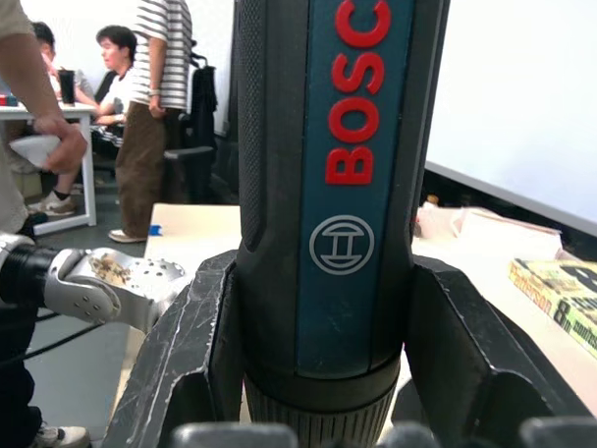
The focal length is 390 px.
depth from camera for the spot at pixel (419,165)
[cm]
6.8 centimetres

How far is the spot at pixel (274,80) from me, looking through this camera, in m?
0.061 metres

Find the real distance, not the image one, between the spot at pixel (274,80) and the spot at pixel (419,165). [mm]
29 millimetres

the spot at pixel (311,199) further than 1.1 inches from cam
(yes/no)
Yes

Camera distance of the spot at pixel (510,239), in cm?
69.3 centimetres

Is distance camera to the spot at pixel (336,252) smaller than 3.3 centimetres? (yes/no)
No

